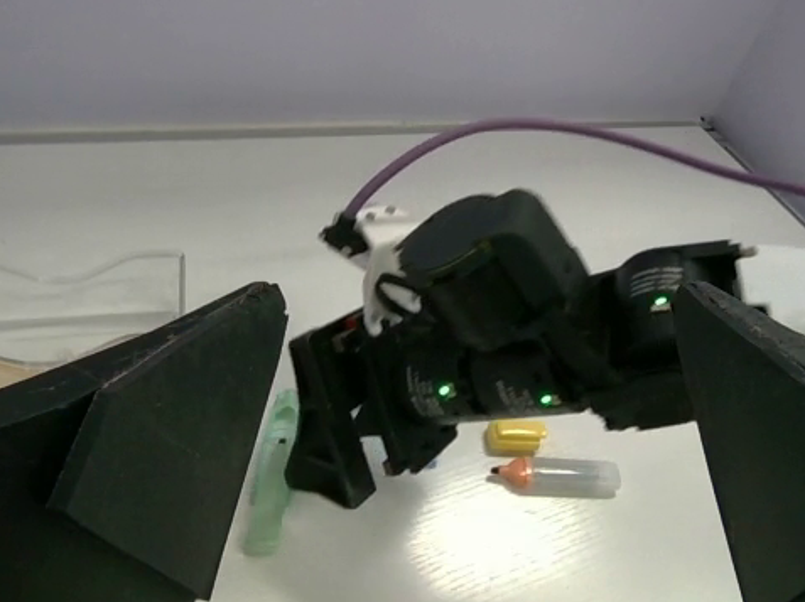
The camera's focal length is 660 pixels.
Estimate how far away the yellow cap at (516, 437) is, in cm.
51.2
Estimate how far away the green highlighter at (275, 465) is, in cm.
46.1
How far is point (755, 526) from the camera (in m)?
0.11
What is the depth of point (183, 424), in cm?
10.5
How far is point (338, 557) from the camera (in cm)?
42.2
